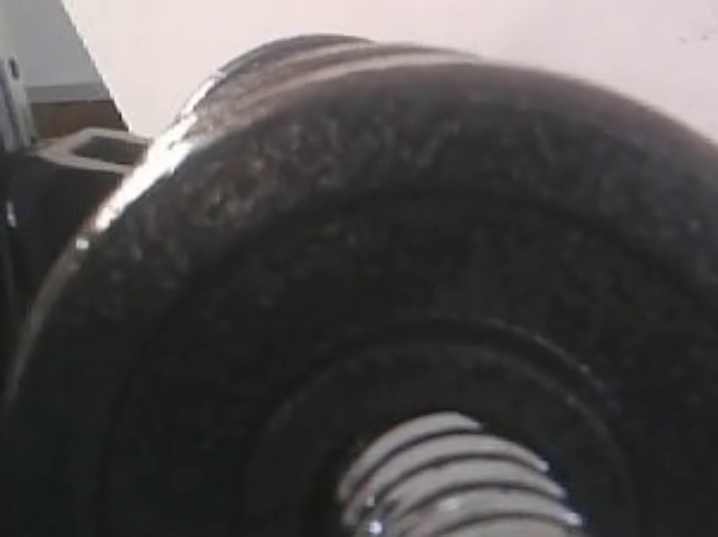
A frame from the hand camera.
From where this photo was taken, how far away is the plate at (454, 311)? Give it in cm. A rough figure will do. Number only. 10
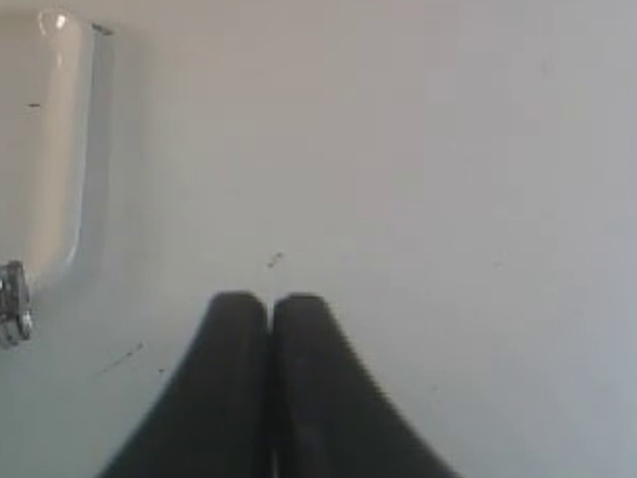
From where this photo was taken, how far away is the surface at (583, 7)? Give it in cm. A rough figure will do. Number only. 53
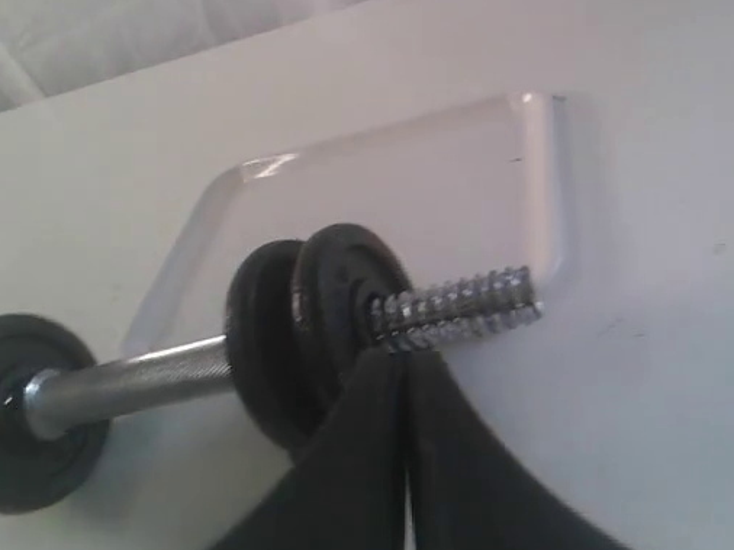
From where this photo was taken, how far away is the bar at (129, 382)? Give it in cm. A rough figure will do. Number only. 35
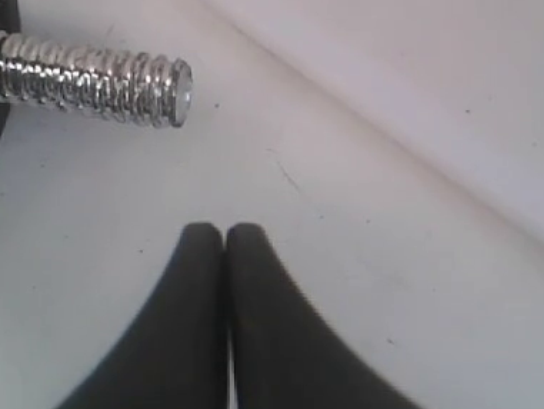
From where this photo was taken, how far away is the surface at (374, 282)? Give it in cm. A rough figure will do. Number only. 25
